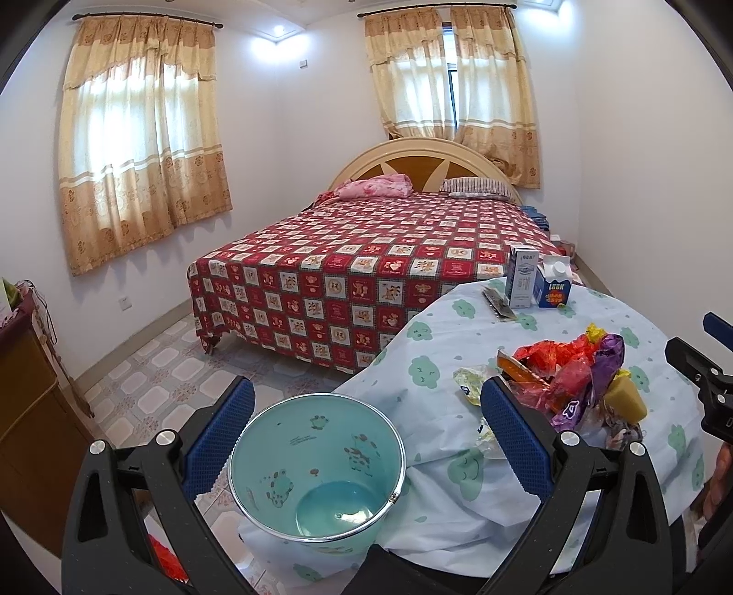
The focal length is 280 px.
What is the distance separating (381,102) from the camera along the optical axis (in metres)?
2.253

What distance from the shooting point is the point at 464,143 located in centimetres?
225.4

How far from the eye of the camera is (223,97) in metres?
1.875

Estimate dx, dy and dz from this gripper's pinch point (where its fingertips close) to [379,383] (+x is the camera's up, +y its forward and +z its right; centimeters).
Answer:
(-9.9, 31.5, 2.0)

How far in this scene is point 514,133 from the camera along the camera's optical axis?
1983 millimetres

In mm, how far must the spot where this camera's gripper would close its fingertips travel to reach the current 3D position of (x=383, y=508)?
202

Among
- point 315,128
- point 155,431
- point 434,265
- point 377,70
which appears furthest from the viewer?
point 315,128

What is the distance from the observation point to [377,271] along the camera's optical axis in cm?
85.8

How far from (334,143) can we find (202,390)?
8.604 ft

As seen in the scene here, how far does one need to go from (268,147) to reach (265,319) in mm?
2322

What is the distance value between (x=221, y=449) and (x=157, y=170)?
2225mm

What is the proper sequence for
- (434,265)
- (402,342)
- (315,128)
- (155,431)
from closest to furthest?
1. (402,342)
2. (434,265)
3. (155,431)
4. (315,128)

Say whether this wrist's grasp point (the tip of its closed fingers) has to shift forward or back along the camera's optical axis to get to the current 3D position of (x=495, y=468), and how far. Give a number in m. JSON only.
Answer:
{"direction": "forward", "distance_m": 0.107}

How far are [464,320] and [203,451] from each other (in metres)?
0.503

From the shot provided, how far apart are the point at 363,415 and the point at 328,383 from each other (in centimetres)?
91.7

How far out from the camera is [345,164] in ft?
8.988

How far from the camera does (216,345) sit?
1.579 m

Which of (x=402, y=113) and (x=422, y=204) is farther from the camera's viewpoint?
(x=402, y=113)

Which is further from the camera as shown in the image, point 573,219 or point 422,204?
point 573,219

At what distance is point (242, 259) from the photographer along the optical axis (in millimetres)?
1093

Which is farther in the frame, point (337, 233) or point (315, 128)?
point (315, 128)

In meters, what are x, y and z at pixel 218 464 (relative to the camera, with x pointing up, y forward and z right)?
(-0.057, 0.077, -0.052)

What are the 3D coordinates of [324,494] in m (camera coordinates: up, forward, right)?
(-0.364, 0.438, -0.080)

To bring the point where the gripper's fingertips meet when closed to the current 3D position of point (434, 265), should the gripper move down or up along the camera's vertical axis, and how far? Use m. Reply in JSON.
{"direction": "up", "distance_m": 0.141}

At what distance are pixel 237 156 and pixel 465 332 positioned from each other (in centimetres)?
267.2

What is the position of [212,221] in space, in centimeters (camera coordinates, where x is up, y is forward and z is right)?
(70.1, 214.2, -135.1)

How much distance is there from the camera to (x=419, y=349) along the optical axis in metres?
0.449
